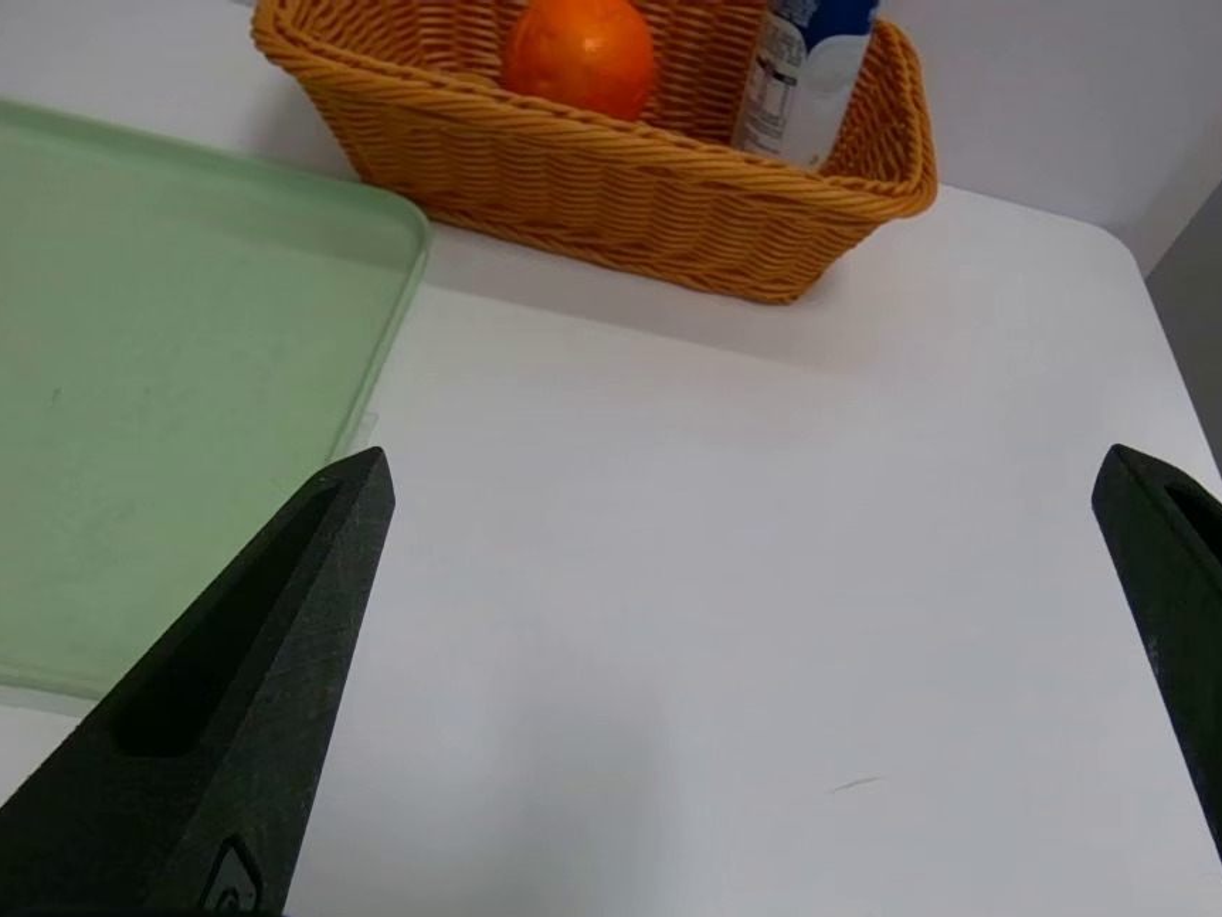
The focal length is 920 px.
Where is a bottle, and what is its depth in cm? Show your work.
Pixel: (807, 65)
Edge pixels: (754, 61), (853, 87)
Apparent size = √((853 - 754)² + (87 - 61)²) = 102 px
True size ≈ 4.6 cm
Distance from the camera = focal length · true size / apparent size = 920 · 4.6 / 102 = 41.5 cm
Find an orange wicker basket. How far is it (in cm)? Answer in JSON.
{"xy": [631, 196], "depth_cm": 40.2}
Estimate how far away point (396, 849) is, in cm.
26.7
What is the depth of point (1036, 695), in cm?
35.0
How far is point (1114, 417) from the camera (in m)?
0.47
